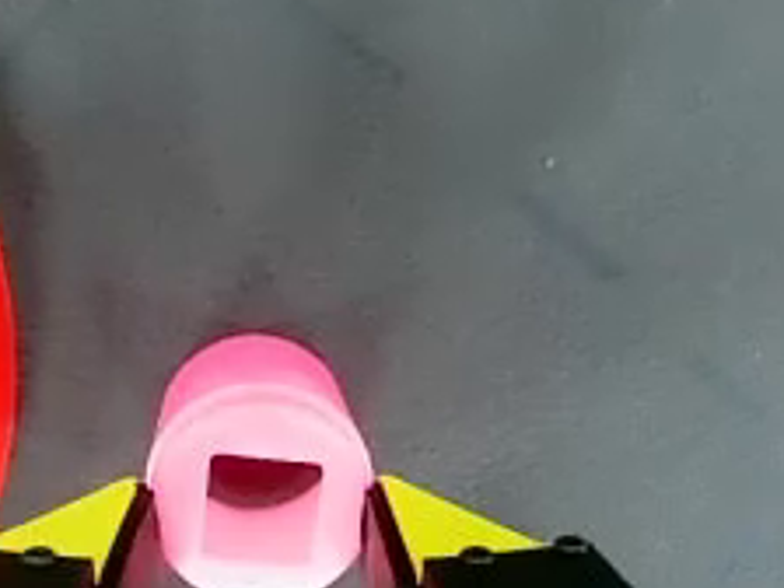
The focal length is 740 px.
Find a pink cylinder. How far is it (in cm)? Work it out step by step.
Pixel: (257, 463)
Endpoints: (148, 470), (369, 470)
Size in the image = 369 − 148 = 221 px
Actual size ≈ 3.2 cm
Depth = focal length × actual size ÷ size in the image = 740 × 3.2 ÷ 221 = 10.7 cm
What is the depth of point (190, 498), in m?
0.100
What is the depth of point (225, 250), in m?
0.162
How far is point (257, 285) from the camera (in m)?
0.163
